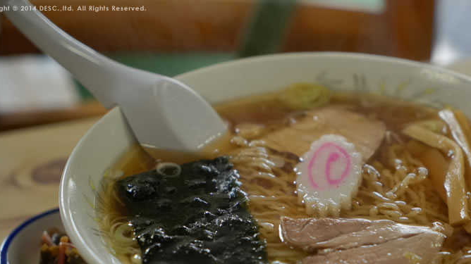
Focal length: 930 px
<question>Quick check: how far is the chopped green onion located at [305, 96] from the chashu pork slice located at [347, 232]?</question>
<answer>approx. 4.8 inches</answer>
<question>Which object is longer along its longest side, the chashu pork slice located at [347, 232] or the chopped green onion located at [305, 96]?</question>
<answer>the chashu pork slice</answer>
<question>What's the depth to the chopped green onion located at [305, 96]?</question>
<answer>approx. 19.2 inches</answer>
